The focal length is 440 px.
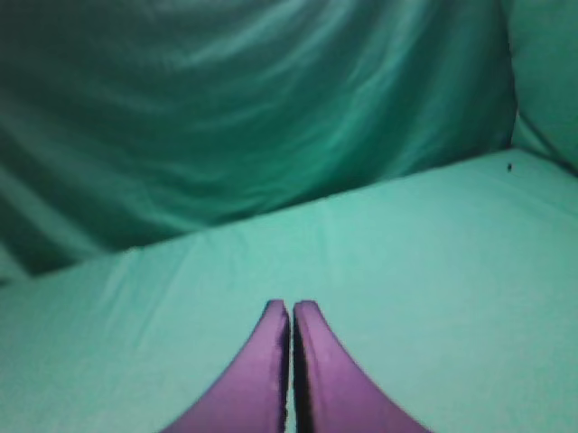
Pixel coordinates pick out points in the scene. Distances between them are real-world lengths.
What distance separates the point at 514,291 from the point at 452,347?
0.085m

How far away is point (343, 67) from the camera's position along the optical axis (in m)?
0.669

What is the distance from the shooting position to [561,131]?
22.04 inches

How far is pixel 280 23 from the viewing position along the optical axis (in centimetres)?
64.1

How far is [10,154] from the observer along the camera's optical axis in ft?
2.457

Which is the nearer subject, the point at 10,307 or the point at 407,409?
the point at 407,409

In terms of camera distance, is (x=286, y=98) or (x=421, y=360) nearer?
(x=421, y=360)

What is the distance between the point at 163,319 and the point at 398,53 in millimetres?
491

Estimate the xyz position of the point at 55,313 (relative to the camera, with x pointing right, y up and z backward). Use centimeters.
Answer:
(-35.9, -17.3, -68.3)

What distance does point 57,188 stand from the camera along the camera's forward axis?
2.562 feet

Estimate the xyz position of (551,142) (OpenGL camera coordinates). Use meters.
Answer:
(0.342, 0.077, -0.587)

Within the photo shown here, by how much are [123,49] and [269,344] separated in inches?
26.62

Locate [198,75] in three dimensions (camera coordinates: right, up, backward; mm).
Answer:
(-142, 192, -681)

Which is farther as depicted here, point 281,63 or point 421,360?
point 281,63

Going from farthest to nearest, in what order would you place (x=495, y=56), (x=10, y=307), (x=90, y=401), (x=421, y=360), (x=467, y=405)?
(x=10, y=307) → (x=495, y=56) → (x=90, y=401) → (x=421, y=360) → (x=467, y=405)

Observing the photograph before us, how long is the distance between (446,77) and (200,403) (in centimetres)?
67.5

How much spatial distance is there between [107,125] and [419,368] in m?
0.602

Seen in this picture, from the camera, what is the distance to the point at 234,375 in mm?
79

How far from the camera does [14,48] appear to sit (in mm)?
668

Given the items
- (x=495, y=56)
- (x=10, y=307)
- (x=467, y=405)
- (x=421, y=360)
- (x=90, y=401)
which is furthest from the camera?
(x=10, y=307)

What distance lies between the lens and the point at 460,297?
0.420 metres

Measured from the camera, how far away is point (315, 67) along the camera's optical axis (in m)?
0.668

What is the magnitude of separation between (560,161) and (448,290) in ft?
0.919
